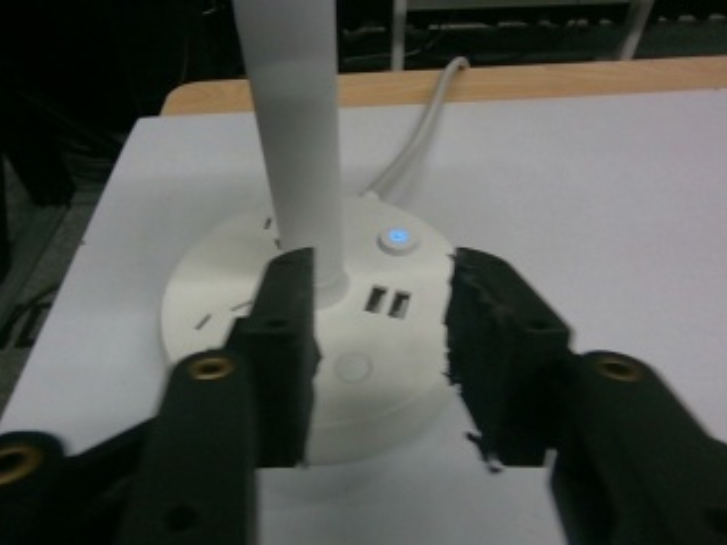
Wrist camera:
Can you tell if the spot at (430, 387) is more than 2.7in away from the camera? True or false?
true
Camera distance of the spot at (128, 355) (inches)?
7.9in
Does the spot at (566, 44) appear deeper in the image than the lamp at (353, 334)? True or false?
true
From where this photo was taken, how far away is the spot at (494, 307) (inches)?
3.3in
